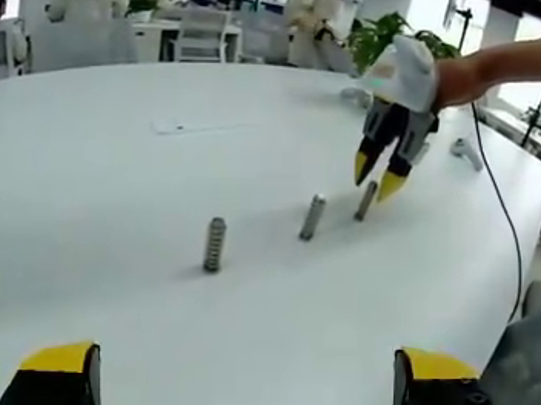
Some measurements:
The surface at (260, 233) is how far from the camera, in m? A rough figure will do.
0.37 m
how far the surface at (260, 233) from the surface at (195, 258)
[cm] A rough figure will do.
9 cm
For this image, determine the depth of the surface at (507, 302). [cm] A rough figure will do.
34 cm
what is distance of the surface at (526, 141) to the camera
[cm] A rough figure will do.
223 cm
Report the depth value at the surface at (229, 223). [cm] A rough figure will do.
37 cm
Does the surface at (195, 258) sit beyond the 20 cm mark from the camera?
yes
